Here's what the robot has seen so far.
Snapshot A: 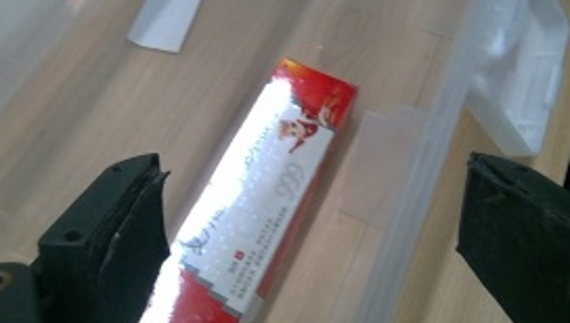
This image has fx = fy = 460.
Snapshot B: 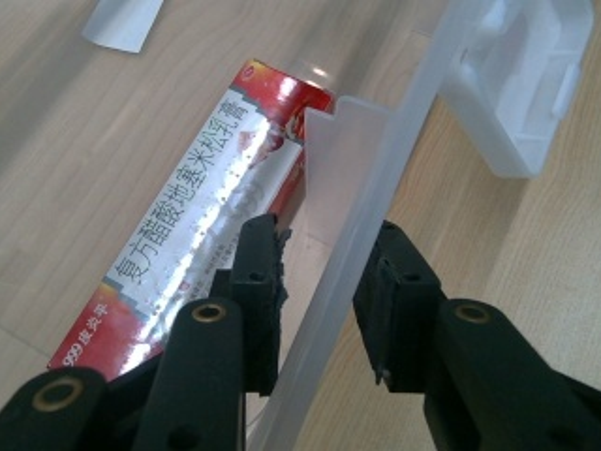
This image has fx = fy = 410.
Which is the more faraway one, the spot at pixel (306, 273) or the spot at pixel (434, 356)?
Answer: The spot at pixel (306, 273)
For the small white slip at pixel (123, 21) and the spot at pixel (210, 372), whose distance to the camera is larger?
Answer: The small white slip at pixel (123, 21)
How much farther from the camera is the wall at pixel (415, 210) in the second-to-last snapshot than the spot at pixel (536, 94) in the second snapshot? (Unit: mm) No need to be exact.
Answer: 111 millimetres
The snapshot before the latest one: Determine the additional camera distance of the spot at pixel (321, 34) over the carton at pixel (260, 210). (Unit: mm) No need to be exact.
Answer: 74 millimetres
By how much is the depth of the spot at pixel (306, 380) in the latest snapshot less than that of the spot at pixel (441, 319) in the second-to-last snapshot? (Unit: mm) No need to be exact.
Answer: 124 millimetres
